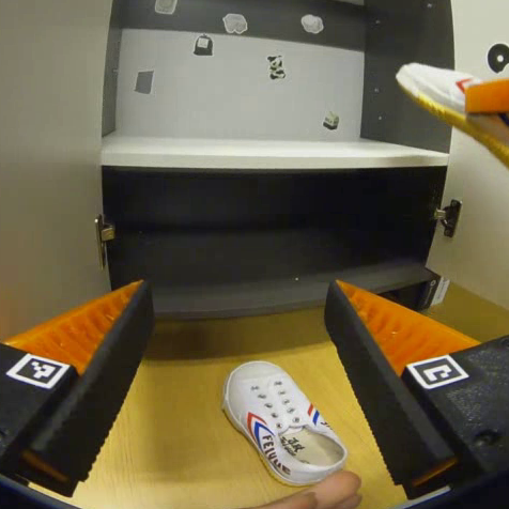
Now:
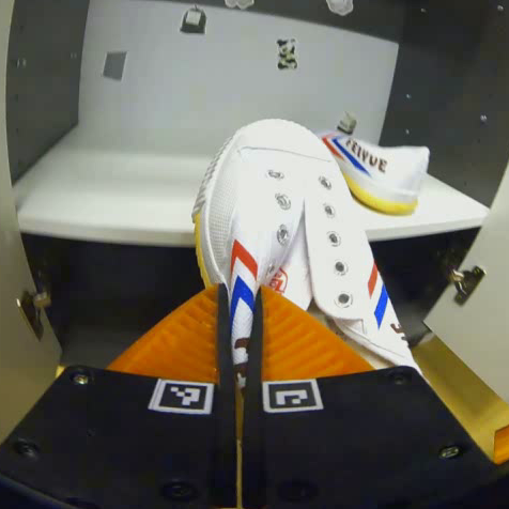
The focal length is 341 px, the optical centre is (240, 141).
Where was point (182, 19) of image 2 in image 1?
[194, 44]
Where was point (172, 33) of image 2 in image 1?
[187, 55]
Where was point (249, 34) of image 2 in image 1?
[246, 54]
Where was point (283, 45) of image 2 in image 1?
[273, 60]
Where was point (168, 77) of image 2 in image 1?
[185, 90]
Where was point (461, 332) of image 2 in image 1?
[458, 261]
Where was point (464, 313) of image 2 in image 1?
[455, 244]
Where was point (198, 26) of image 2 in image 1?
[207, 49]
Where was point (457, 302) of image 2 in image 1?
[446, 235]
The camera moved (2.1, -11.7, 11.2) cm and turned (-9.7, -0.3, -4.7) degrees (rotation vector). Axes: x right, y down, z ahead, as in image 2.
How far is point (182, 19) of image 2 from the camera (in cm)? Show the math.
In image 1: (194, 44)
Lens distortion: too large to triangulate
Depth ≈ 47.9 cm
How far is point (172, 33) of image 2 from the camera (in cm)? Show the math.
In image 1: (187, 55)
Lens distortion: too large to triangulate
Depth ≈ 48.5 cm
